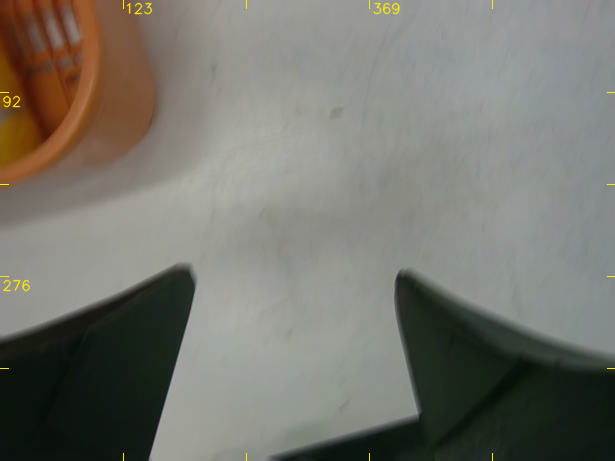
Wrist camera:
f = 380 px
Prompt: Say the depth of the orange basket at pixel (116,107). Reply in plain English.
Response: In this image, the depth of the orange basket at pixel (116,107) is roughly 9.6 inches.

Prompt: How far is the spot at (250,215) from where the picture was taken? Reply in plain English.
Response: From the viewpoint of this photo, the spot at (250,215) is 15.0 inches away.

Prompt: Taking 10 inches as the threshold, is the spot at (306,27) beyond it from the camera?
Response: yes

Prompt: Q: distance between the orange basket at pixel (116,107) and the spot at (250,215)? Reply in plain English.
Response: The orange basket at pixel (116,107) and the spot at (250,215) are 6.5 inches apart.

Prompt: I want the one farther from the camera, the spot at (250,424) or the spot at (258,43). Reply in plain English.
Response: In this photo, of the spot at (250,424) and the spot at (258,43), the more distant one is the spot at (250,424).

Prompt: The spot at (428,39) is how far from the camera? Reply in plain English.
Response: The camera sees the spot at (428,39) at a depth of 14.4 inches.

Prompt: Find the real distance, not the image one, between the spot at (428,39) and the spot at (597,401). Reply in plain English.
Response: The spot at (428,39) and the spot at (597,401) sit about 15.4 inches from each other.

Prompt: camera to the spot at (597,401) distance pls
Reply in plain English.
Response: In this image, the depth of the spot at (597,401) is roughly 1.9 inches.

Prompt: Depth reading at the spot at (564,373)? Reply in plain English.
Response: The z-distance from the camera to the spot at (564,373) is 2.1 inches.

